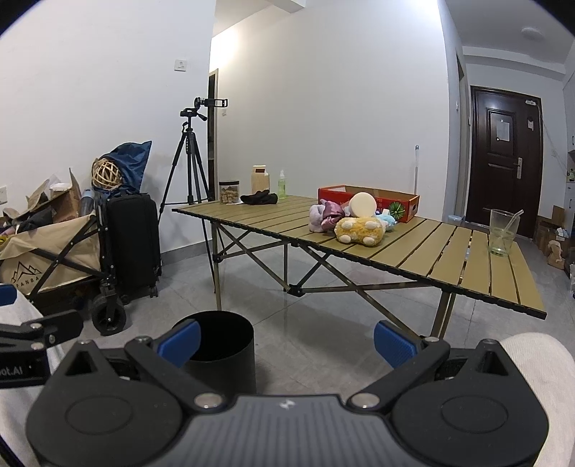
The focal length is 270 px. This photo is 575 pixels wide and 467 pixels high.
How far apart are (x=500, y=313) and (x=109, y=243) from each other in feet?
6.345

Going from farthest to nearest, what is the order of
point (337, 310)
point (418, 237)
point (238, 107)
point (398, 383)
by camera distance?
point (238, 107) > point (337, 310) > point (418, 237) > point (398, 383)

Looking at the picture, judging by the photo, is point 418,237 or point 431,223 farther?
point 431,223

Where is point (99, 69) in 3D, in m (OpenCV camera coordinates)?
(-1.100, -1.107, 0.967)

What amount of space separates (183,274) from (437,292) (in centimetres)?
152.7

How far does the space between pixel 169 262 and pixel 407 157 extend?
6.249 feet

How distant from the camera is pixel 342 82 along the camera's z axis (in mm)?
1919

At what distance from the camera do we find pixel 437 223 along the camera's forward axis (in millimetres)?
800

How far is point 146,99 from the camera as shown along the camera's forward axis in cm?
127.8

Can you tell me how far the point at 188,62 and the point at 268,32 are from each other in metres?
1.566

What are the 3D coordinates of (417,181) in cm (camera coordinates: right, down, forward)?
(97.1, -57.6, 178.7)

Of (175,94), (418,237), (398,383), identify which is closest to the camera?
(398,383)

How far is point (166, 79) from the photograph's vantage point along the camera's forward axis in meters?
1.322

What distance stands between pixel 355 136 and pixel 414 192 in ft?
2.245

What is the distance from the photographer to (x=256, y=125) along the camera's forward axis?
9.123ft

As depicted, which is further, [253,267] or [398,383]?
[253,267]

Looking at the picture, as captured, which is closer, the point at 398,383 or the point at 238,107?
the point at 398,383

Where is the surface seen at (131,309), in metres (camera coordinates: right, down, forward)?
(-0.786, 0.256, 1.174)

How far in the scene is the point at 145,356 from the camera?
7.4cm

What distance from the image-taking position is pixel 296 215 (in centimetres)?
83.7

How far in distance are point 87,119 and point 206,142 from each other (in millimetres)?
876

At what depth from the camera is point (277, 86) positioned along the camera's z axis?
2.408 meters

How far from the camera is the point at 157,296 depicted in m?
1.313
